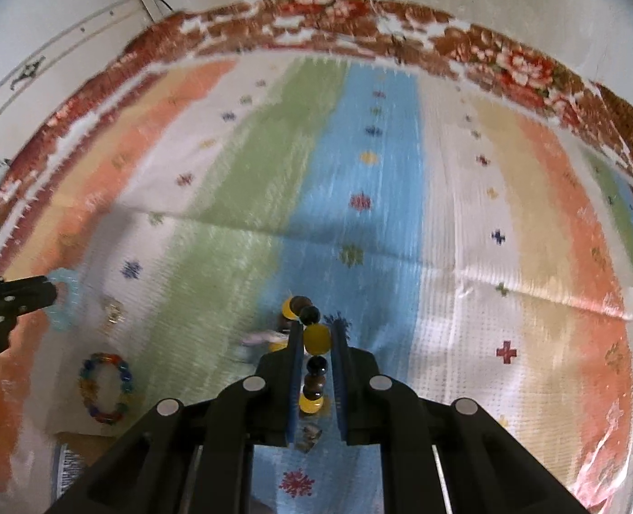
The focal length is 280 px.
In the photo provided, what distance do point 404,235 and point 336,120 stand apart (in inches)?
7.34

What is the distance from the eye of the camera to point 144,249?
0.233 metres

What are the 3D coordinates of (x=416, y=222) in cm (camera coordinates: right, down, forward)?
(9.2, -3.2, 24.3)

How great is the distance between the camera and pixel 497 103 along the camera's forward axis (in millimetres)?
392

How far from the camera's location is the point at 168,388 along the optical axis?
0.570 feet

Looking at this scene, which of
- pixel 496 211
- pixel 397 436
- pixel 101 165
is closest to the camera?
pixel 397 436

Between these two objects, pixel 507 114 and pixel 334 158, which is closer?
pixel 334 158

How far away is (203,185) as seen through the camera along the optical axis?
0.890 feet

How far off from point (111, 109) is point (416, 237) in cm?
62.0

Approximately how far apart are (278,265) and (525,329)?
0.225m

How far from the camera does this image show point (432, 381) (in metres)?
0.174

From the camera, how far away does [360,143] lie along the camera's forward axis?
29.8cm

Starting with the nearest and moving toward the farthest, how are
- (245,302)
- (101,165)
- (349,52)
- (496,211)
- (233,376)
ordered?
(233,376)
(245,302)
(496,211)
(101,165)
(349,52)

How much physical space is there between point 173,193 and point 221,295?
139mm

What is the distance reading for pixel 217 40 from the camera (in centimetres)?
54.3

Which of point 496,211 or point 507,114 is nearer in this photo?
point 496,211

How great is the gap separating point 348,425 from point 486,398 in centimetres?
16.6

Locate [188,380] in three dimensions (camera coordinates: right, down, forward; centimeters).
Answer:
(-9.6, 9.2, 17.8)

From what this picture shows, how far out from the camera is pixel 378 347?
190 millimetres

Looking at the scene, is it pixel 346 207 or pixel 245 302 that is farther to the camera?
pixel 346 207

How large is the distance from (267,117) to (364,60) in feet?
0.923

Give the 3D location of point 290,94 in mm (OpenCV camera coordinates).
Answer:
(-39, -243, 364)

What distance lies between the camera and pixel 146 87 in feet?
1.437
